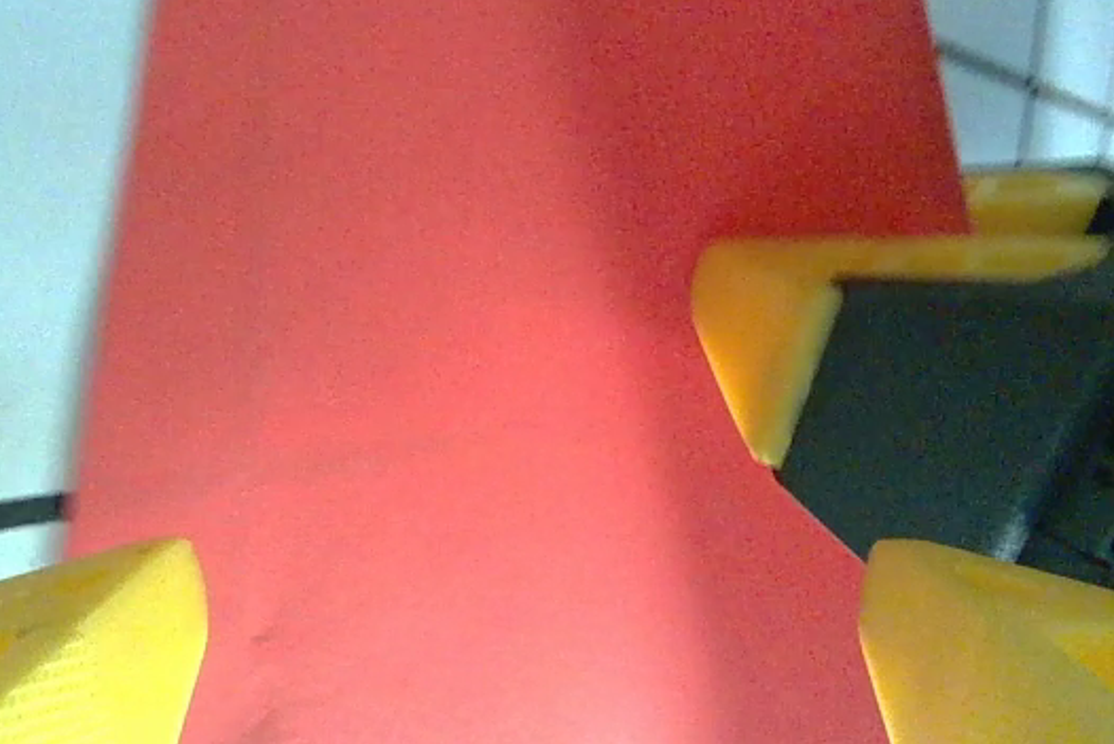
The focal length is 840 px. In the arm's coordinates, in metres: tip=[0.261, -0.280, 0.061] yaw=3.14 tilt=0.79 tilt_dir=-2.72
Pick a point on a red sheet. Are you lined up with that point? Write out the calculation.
Red sheet: pixel (513, 30)
Where the gripper would land if lowered straight down: (300, 451)
Offset right in the picture ≈ 0.043 m
Offset up in the picture ≈ 0.068 m
Picture right, in the arm's axes = (cos(yaw), sin(yaw)) = (cos(3.14), sin(3.14)) = (-1.000, 0.002)
Picture up, in the arm's axes = (-sin(yaw), cos(yaw)) = (-0.002, -1.000)
Move = offset right × picture right + offset up × picture up = 0.043 × (-1.000, 0.002) + 0.068 × (-0.002, -1.000) = (-0.043, -0.068) m
Goal = tip + move = (0.261, -0.280) + (-0.043, -0.068) = (0.218, -0.348) m
Length of the move = √((-0.043)² + (-0.068)²) = 0.080 m
Lined up (within 0.02 m)? 0.080 ≥ 0.02, so no
